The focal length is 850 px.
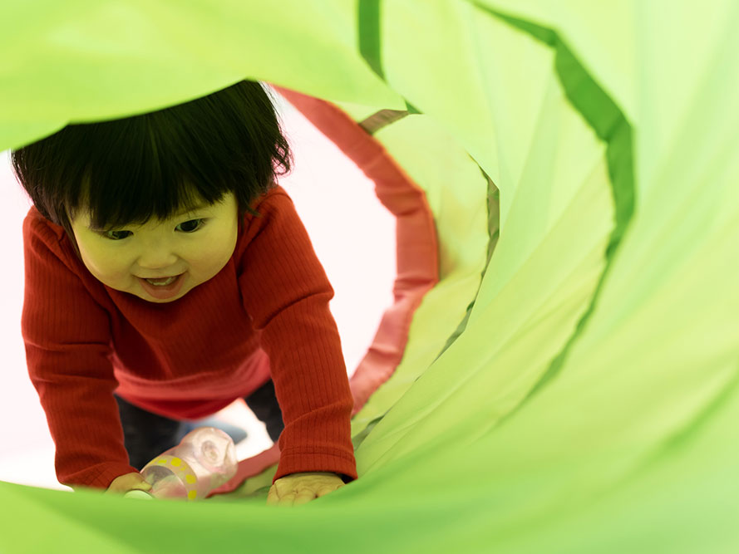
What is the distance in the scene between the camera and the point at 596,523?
0.50 meters

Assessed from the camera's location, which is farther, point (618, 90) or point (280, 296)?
point (280, 296)

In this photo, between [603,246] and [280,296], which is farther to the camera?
[280,296]

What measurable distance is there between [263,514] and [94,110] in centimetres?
30

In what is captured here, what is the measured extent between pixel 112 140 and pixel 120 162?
0.8 inches

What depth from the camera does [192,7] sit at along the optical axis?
0.65 m

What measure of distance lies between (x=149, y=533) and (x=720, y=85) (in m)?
0.50

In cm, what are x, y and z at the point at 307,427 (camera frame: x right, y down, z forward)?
(-6, 15, 87)

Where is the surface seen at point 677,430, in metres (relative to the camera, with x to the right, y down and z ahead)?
(0.20, 0.10, 0.54)

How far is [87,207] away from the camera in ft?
2.50

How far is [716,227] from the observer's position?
2.03ft

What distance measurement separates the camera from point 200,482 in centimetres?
107

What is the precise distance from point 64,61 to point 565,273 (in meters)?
0.44

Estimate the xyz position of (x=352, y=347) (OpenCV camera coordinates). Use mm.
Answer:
(-28, 114, 1378)

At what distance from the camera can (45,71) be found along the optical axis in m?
0.54

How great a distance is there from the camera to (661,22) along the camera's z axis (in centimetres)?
63

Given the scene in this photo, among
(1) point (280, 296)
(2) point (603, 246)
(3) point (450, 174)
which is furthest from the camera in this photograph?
(3) point (450, 174)

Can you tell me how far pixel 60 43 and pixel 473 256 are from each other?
743 mm

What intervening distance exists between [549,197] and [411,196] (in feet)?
1.91

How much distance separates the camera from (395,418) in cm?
90

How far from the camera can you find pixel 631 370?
60 centimetres

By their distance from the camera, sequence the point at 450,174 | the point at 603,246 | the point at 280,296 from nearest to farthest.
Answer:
the point at 603,246 → the point at 280,296 → the point at 450,174

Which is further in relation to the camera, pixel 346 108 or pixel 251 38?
pixel 346 108
